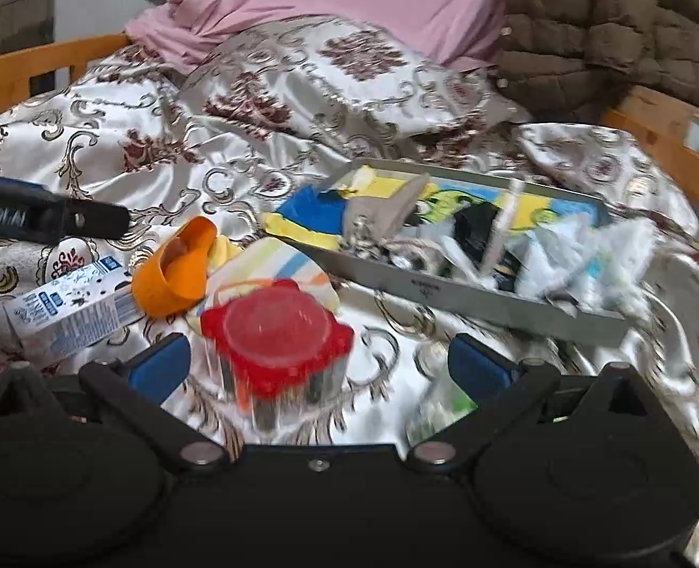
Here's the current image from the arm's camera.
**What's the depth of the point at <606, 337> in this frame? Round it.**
28 centimeters

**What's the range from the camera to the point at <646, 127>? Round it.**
53 centimeters

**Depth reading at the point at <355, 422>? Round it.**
27 centimeters

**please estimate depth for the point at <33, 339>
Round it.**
22 centimeters

